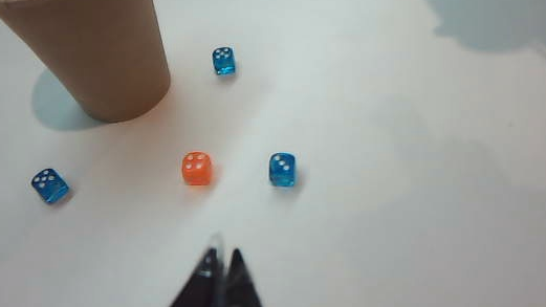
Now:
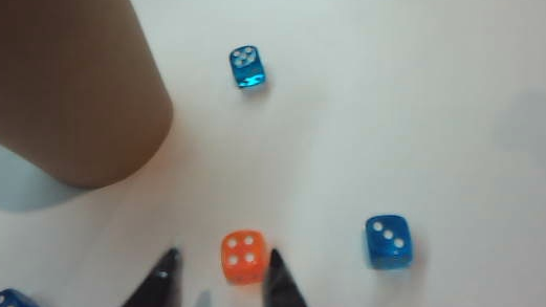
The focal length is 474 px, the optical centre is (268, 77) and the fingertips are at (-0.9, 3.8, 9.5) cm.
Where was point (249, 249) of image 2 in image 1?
[199, 162]
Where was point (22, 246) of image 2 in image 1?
[59, 149]
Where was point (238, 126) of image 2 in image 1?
[211, 97]
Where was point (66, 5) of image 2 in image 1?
[118, 4]
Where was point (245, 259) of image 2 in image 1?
[196, 167]
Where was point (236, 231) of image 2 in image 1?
[194, 152]
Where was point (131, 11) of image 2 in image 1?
[153, 12]
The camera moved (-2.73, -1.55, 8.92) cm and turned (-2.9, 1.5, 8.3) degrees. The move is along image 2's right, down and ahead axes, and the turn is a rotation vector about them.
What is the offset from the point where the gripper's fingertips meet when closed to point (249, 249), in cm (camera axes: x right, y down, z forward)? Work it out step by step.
Same point in image 1: (199, 162)
Lens distortion: small
Without the rotation = (199, 162) rotated by (2.9, -1.5, -8.3) degrees = (198, 148)
Disparity in y = 148 - 249 = -101 px
Pixels from centre = 148 - 77 = 71 px
Depth = (focal length · move down - pixels from centre · move ahead) / disparity = (474 · (-1.55) - 71 · 8.92) / (-101) = (-734.7 - 633.32) / (-101) = -1368.02 / (-101) = 13.5 cm
Right of the camera = (x - centre x) · depth / focal length = (249 - 268) · 13.5 / 474 = -0.5 cm
Down from the camera = (y - centre y) · depth / focal length = (249 - 77) · 13.5 / 474 = 4.9 cm
From the fingertips = (right, down, depth) - fingertips = (-0.5, 4.9, 13.5) - (-0.9, 3.8, 9.5) = (0.4, 1.1, 4.0) cm
Between the fingers? no
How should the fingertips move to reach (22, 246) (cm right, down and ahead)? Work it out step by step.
Same point in image 1: (59, 149)
Lens distortion: small
Without the rotation = (59, 149) rotated by (2.9, -1.5, -8.3) degrees = (57, 156)
Disparity in y = 156 - 246 = -90 px
Pixels from centre = 156 - 77 = 79 px
Depth = (focal length · move down - pixels from centre · move ahead) / disparity = (474 · (-1.55) - 79 · 8.92) / (-90) = (-734.7 - 704.68) / (-90) = -1439.38 / (-90) = 16.0 cm
Right of the camera = (x - centre x) · depth / focal length = (22 - 268) · 16.0 / 474 = -8.3 cm
Down from the camera = (y - centre y) · depth / focal length = (246 - 77) · 16.0 / 474 = 5.7 cm
From the fingertips = (right, down, depth) - fingertips = (-8.3, 5.7, 16.0) - (-0.9, 3.8, 9.5) = (-7.4, 1.9, 6.5) cm
Between the fingers? no
